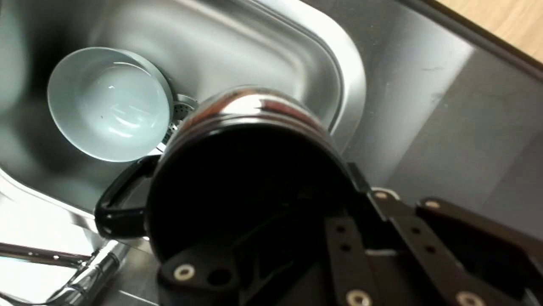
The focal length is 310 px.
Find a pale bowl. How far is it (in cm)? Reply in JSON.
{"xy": [110, 104], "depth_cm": 52.7}
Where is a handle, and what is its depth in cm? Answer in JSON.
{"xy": [120, 220], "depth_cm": 14.4}
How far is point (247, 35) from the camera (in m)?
0.48
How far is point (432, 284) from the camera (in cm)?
7.6
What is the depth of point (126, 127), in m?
0.54
